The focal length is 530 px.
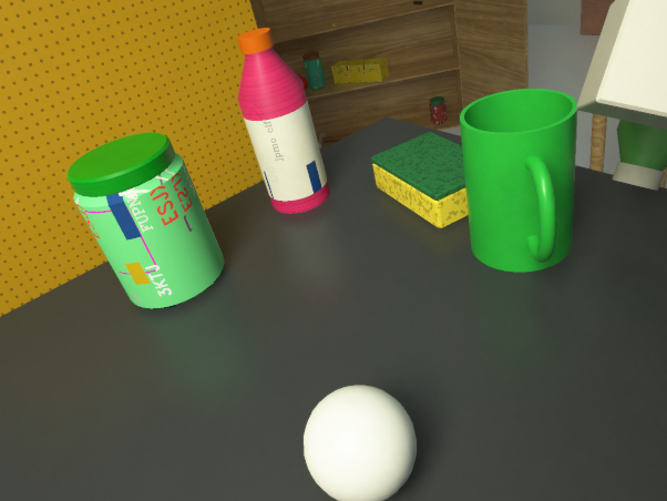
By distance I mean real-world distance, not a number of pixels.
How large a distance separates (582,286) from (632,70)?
18.2 cm

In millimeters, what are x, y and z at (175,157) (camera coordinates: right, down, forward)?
(-125, -73, 421)

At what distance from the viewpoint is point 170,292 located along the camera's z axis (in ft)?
1.420

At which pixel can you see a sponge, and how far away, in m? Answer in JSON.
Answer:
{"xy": [424, 177], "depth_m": 0.462}

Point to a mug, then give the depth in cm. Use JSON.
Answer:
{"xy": [511, 180], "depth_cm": 34.8}

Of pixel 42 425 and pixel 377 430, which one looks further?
pixel 42 425

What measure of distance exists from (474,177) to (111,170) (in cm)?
25.9

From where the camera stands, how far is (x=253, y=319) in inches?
16.21

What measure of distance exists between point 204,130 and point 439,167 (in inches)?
20.36

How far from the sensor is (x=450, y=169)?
1.526 feet

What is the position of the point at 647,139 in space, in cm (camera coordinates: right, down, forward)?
(20.8, -7.4, 35.3)

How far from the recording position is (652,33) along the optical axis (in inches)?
8.44

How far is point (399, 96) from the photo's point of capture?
2.294 meters

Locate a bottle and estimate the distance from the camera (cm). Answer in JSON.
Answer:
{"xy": [280, 126], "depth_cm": 48.1}

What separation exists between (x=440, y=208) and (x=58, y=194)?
1.944ft

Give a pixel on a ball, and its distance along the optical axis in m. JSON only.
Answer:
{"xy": [359, 445], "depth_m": 0.242}

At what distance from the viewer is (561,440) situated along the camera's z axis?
277mm

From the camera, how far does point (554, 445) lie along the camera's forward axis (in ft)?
0.905

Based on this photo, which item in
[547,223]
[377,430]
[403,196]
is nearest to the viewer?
[377,430]

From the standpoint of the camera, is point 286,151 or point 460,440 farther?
point 286,151

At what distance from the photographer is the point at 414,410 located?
0.312 meters
